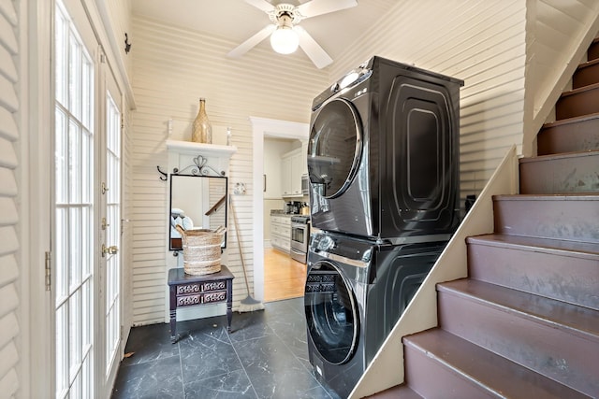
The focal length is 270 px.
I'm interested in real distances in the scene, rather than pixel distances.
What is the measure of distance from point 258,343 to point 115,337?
1108 millimetres

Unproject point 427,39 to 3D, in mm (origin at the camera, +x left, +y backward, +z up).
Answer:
(-1091, -2332, 1367)

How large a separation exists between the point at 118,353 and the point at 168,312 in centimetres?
79

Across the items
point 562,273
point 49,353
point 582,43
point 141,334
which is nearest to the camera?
point 49,353

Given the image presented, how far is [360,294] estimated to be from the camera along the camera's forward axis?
4.78 feet

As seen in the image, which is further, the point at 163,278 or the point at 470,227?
the point at 163,278

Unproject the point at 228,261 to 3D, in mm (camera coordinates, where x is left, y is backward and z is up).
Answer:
(813, -3143, -711)

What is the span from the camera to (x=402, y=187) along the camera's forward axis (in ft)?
5.08

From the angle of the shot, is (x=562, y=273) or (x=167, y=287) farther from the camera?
(x=167, y=287)

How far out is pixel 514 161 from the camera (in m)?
1.65

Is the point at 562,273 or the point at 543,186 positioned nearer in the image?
the point at 562,273

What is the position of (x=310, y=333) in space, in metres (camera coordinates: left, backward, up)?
(-0.08, -1.94, -0.95)

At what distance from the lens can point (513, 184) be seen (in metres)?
1.62

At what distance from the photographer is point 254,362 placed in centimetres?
215

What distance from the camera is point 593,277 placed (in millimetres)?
1014

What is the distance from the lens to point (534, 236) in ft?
4.45

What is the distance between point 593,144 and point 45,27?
250 cm

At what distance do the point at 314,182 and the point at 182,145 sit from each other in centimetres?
155

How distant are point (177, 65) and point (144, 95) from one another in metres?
0.48

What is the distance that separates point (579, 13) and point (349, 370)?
2889mm

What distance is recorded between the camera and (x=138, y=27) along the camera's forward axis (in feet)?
8.96

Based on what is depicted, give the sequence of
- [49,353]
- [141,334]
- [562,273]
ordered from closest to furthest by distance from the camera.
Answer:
[49,353] → [562,273] → [141,334]

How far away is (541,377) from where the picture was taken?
949mm
